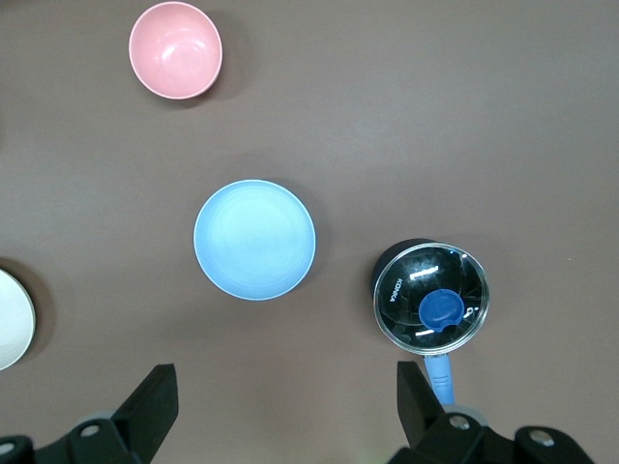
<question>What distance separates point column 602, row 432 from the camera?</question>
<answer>It's about 0.665m away.</answer>
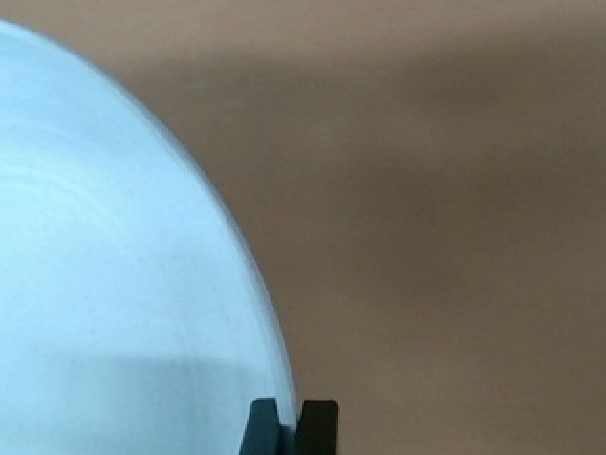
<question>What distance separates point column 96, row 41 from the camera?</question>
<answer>It's about 0.397m away.</answer>
